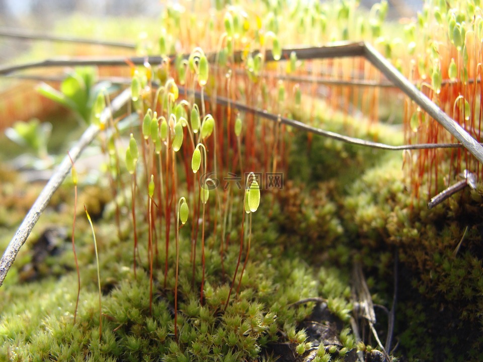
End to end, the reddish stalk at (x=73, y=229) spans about 1.6cm.
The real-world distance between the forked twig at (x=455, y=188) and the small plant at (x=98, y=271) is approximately 3.5cm.
